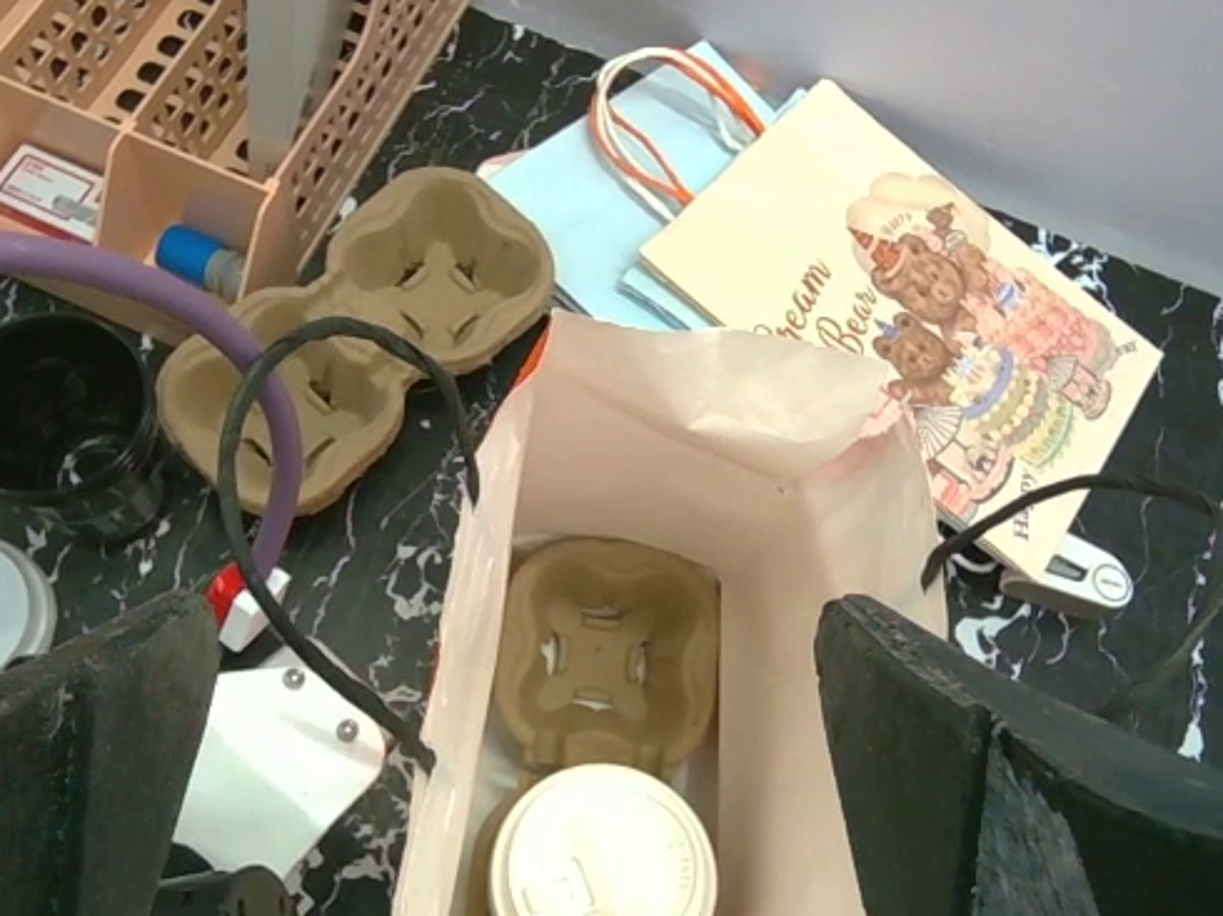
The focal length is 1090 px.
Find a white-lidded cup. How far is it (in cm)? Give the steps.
Position in the image: (600, 882)
Edge pixels: (487, 886), (717, 886)
Size in the image = 717 - 487 = 230 px
Real size ≈ 9.0 cm
Distance from the camera = focal length · real size / size in the image = 1090 · 9.0 / 230 = 42.7 cm
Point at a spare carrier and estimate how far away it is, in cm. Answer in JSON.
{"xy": [445, 258], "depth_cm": 61.1}
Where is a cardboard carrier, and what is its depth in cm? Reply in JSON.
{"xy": [605, 640], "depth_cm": 54.8}
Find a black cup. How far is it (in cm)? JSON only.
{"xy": [43, 408], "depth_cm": 51.4}
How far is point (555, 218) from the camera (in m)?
0.61
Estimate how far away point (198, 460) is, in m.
0.51
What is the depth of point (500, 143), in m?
0.67
